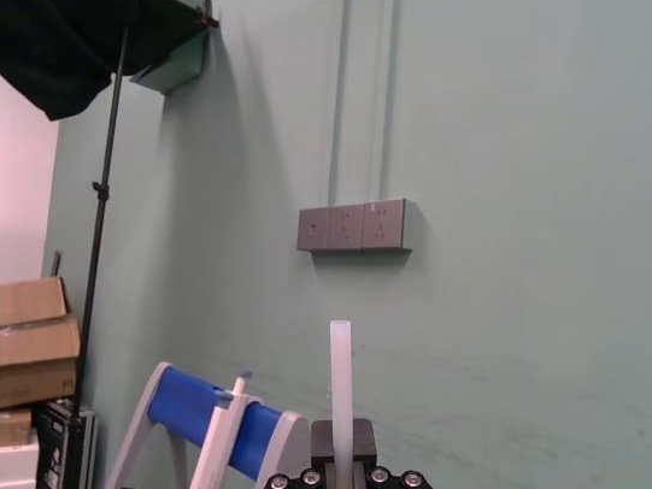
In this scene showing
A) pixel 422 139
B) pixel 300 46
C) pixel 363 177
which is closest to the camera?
pixel 422 139

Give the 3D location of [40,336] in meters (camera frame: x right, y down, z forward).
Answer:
(-1.015, 0.327, 1.632)

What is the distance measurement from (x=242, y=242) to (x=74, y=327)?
94.9 cm

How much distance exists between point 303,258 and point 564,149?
53.6 cm

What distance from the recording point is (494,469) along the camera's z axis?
2.207 ft

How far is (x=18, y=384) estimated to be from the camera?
1.61m

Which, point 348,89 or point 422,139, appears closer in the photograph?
point 422,139

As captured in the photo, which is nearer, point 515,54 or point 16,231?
point 515,54

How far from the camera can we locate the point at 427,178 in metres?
0.83

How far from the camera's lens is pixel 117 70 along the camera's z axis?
118.4cm

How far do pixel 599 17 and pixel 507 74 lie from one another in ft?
0.44

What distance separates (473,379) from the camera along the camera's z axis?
28.24 inches

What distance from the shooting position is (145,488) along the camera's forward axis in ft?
4.57

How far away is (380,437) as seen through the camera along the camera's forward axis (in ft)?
2.67

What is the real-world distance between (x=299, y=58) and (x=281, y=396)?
77.3 cm

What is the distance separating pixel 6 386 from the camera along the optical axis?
1.59 metres

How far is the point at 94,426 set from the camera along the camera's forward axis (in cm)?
155.7

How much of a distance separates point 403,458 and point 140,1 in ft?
3.82

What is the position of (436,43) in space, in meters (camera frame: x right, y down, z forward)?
(0.196, -0.355, 0.859)

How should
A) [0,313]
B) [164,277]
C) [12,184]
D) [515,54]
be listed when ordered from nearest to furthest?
[515,54], [164,277], [0,313], [12,184]

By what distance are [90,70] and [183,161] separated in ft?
1.18

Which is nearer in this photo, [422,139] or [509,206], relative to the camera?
[509,206]

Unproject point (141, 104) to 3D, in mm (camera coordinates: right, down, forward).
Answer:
(-671, -511, 1725)
